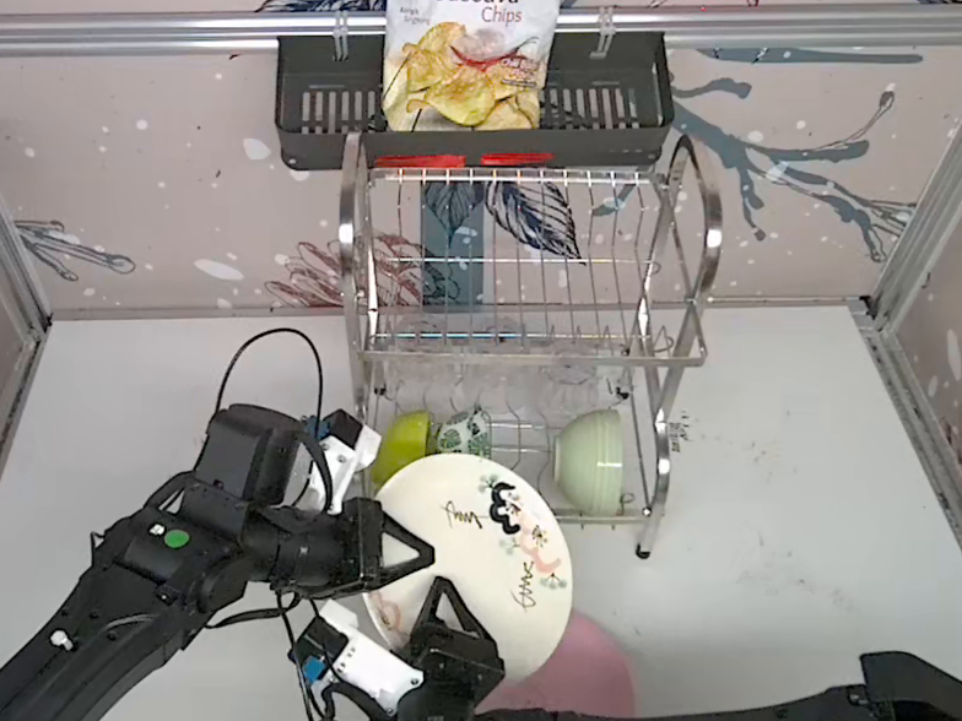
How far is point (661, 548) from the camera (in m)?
0.996
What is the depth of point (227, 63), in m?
1.006
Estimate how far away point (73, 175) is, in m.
1.121
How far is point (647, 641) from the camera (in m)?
0.930
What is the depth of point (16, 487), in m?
1.086
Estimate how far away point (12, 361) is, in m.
1.245
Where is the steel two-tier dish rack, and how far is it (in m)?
(547, 320), 1.055 m
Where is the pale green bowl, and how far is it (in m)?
(590, 456), 0.905 m
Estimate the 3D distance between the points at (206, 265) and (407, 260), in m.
0.278
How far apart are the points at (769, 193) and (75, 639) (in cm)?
99.7
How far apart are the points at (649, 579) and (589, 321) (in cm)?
30.2
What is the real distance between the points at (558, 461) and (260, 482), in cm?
40.0
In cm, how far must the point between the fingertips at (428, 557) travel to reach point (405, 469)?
7.8
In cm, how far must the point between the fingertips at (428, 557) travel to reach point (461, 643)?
10.8
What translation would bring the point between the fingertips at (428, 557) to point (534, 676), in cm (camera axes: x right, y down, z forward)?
8.6, 9.3, -2.4
